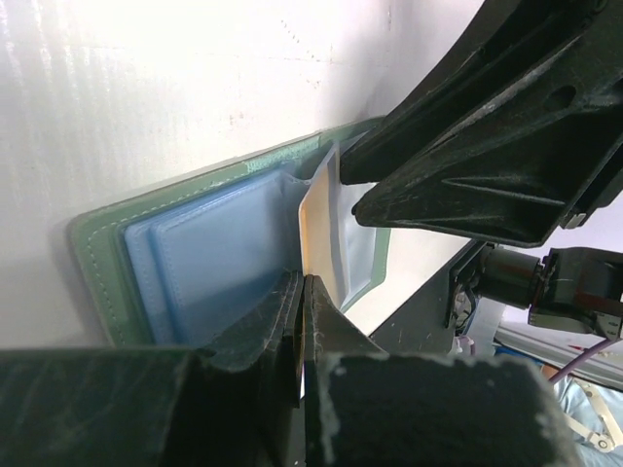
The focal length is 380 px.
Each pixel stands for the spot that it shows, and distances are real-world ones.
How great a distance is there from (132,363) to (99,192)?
0.08 m

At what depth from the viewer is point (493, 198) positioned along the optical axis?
0.15 m

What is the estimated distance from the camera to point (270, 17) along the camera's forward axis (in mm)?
128

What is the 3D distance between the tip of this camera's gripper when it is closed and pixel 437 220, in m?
0.06

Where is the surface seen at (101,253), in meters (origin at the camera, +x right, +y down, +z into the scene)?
(-0.055, 0.006, 0.101)

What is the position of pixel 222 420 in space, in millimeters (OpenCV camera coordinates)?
(-10, 21, 43)

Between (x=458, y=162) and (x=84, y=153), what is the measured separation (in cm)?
12.0

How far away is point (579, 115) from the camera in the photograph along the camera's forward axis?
12.8cm

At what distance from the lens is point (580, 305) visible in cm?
35.5

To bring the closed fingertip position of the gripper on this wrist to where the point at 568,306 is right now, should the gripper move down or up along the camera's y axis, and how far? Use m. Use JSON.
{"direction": "down", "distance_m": 0.056}

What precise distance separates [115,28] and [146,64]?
1.0 centimetres

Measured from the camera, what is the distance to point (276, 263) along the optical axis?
0.508 feet

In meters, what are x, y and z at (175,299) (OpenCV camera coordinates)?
(-0.042, 0.021, 0.120)

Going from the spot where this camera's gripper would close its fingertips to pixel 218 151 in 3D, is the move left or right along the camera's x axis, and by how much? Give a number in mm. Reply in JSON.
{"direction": "left", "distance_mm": 25}

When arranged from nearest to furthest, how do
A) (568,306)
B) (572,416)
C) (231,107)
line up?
(231,107)
(568,306)
(572,416)

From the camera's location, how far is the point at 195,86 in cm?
11.3

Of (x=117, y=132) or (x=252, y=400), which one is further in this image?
(x=117, y=132)

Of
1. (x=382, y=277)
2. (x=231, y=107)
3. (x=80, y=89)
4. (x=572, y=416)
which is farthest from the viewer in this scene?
(x=572, y=416)

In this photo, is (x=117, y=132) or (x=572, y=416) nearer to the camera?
(x=117, y=132)

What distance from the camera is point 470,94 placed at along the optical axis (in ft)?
0.50

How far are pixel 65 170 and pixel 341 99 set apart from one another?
0.12 metres

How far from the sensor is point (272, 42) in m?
0.13

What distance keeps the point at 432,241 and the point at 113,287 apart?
26.3cm

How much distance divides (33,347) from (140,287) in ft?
0.09

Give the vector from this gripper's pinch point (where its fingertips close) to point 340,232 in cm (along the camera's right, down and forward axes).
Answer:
(2.0, -1.7, 3.6)

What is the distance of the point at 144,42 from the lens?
0.10m

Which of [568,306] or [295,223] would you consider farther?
[568,306]
